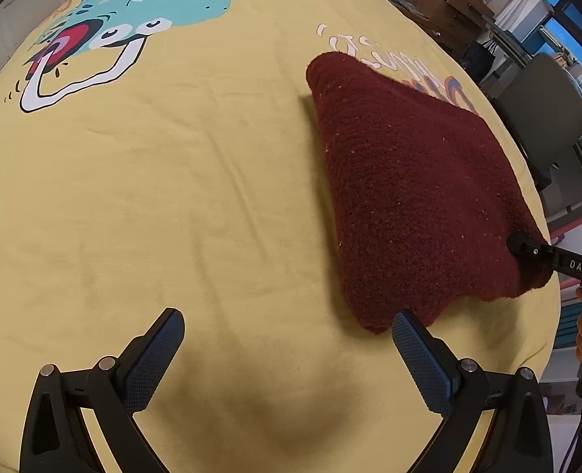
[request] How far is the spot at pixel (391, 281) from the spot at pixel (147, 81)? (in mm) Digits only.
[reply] 318
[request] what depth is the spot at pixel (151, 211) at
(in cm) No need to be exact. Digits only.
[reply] 18
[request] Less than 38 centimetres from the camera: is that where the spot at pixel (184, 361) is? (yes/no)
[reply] yes
